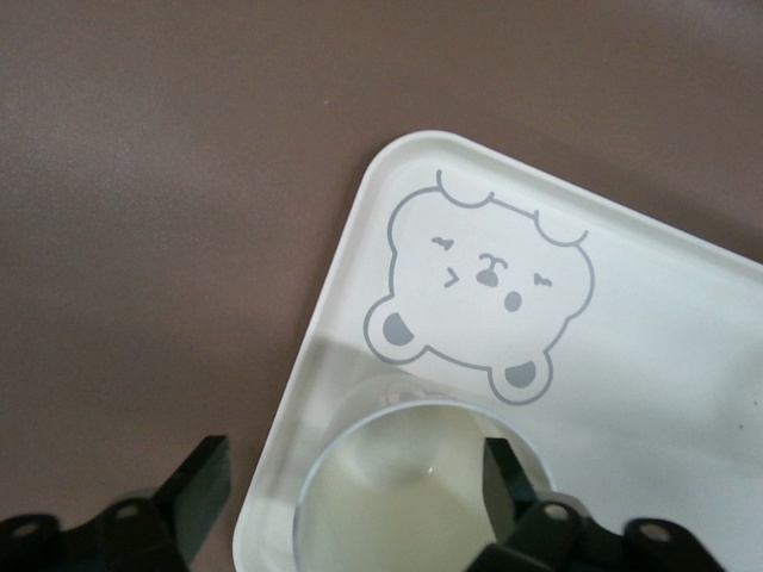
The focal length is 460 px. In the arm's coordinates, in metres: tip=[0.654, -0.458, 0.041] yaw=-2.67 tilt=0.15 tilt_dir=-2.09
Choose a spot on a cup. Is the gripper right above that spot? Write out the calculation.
Cup: at (390, 495)
Spot straight below the gripper: (351, 434)
Offset right in the image ≈ 0.016 m
Offset up in the image ≈ -0.025 m
Image right, in the arm's axes = (cos(yaw), sin(yaw)) = (cos(-2.67), sin(-2.67)) = (-0.891, -0.454)
Image up, in the arm's axes = (-sin(yaw), cos(yaw)) = (0.454, -0.891)
Move = offset right * image right + offset up * image up = 0.016 * (-0.891, -0.454) + (-0.025) * (0.454, -0.891) = (-0.026, 0.015) m
Target = tip + move = (0.654, -0.458) + (-0.026, 0.015) = (0.628, -0.443) m
Distance to move = sqrt((-0.026)^2 + 0.015^2) = 0.030 m
Lined up (within 0.02 m)? 0.030 >= 0.02, so no
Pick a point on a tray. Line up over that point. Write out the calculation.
Tray: at (565, 312)
Spot straight below the gripper: (351, 434)
Offset right in the image ≈ 0.102 m
Offset up in the image ≈ 0.051 m
Image right, in the arm's axes = (cos(yaw), sin(yaw)) = (cos(-2.67), sin(-2.67)) = (-0.891, -0.454)
Image up, in the arm's axes = (-sin(yaw), cos(yaw)) = (0.454, -0.891)
Move = offset right * image right + offset up * image up = 0.102 * (-0.891, -0.454) + 0.051 * (0.454, -0.891) = (-0.068, -0.092) m
Target = tip + move = (0.654, -0.458) + (-0.068, -0.092) = (0.586, -0.550) m
Distance to move = sqrt((-0.068)^2 + (-0.092)^2) = 0.114 m
Lined up to begin with (within 0.02 m)? 0.114 >= 0.02, so no
